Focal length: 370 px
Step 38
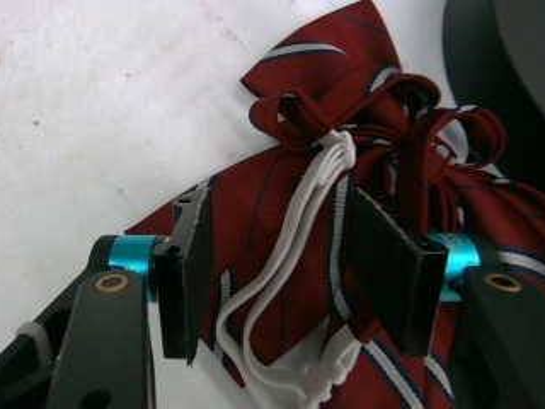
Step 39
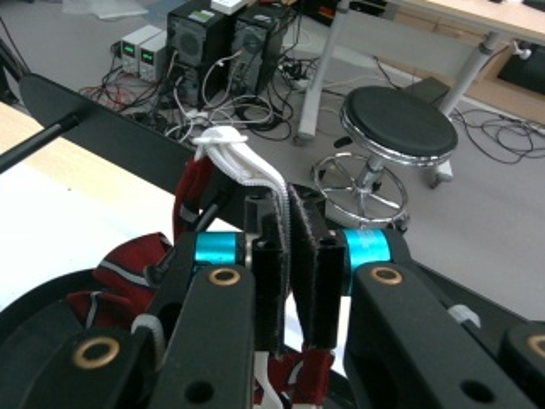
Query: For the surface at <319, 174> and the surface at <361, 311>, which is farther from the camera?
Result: surface at <319, 174>
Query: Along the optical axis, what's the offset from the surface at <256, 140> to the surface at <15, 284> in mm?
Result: -1260
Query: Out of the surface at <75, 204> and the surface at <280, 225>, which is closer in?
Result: surface at <280, 225>
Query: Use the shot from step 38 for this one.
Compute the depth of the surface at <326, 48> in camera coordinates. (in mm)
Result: 129
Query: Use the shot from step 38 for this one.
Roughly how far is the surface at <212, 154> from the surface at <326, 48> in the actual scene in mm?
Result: 54
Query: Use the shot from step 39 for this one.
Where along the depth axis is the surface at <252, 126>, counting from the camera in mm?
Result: 1564
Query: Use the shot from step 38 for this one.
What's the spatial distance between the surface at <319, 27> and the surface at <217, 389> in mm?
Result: 129
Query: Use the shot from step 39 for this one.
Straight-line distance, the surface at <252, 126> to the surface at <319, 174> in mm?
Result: 374
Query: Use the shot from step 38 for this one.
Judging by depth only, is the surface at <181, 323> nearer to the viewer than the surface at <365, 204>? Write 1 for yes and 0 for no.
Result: 1
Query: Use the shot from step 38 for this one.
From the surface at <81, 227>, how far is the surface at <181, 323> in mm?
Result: 72
